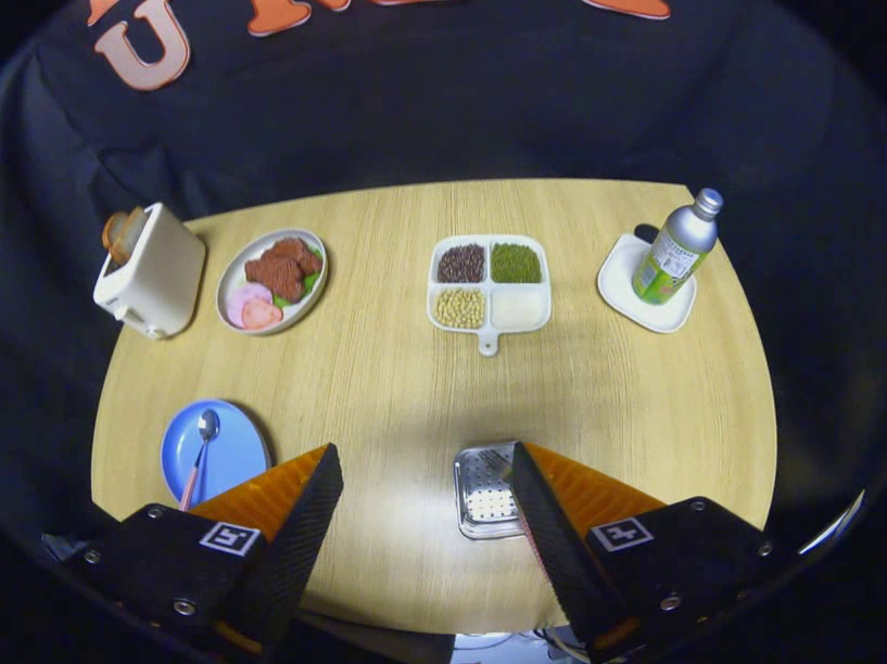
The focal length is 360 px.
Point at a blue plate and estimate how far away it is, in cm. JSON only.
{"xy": [236, 456], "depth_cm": 38.2}
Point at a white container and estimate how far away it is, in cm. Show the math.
Location: (540, 291)
Endpoints: (428, 295), (549, 295)
Span in the image = 549 - 428 = 121 px
True span ≈ 15.8 cm
Depth = focal length · true span / span in the image = 360 · 15.8 / 121 = 47.0 cm
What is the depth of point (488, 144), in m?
0.570
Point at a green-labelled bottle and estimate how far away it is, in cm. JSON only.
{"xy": [684, 242], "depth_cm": 27.9}
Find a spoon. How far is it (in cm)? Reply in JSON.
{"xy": [206, 418], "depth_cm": 40.7}
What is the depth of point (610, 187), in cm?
53.9
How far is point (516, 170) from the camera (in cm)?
61.6
